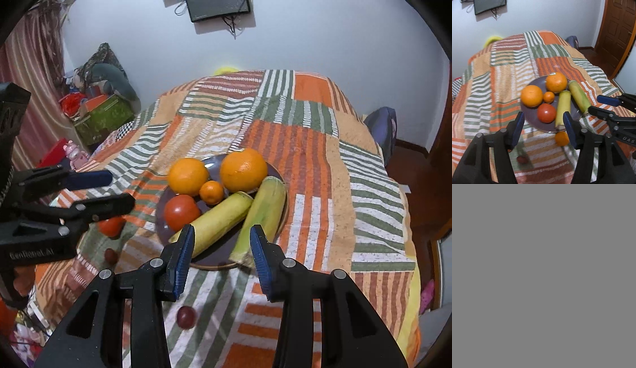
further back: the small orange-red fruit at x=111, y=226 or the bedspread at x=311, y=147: the bedspread
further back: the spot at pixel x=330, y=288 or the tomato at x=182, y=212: the tomato at x=182, y=212
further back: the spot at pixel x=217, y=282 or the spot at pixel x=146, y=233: the spot at pixel x=146, y=233
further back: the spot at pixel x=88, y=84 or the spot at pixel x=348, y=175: the spot at pixel x=88, y=84
